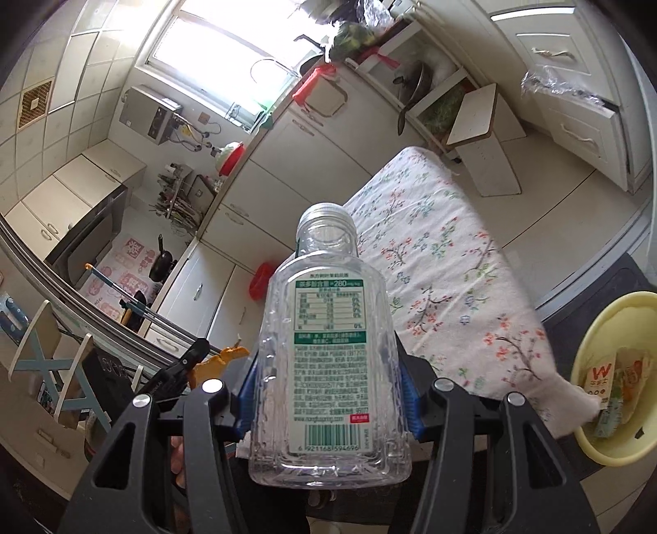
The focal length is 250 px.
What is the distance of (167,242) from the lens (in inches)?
77.94

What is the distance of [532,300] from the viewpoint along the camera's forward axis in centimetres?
47.8

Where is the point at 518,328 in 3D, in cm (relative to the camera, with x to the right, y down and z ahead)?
(13.9, 3.9, 14.4)

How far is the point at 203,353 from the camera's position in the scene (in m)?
0.257

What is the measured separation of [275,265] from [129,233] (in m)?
1.442

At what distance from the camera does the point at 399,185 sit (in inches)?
16.31

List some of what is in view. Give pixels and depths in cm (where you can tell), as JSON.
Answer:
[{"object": "peel", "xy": [218, 361], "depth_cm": 25.2}, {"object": "clear empty plastic bottle", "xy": [329, 361]}, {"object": "yellow bin", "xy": [616, 378]}]

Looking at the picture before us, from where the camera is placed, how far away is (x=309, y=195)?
1.428 metres

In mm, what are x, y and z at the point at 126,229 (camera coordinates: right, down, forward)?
(-1832, -422, 1723)

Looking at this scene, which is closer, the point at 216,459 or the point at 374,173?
the point at 216,459

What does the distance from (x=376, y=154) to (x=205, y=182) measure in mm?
1413

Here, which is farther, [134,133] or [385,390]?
[134,133]

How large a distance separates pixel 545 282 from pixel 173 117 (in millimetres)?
2318

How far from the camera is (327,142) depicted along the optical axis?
119.9cm

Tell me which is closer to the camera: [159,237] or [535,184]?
[535,184]

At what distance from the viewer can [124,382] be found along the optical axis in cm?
21.0

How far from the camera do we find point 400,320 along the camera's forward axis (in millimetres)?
261

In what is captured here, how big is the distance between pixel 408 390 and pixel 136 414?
3.57 inches
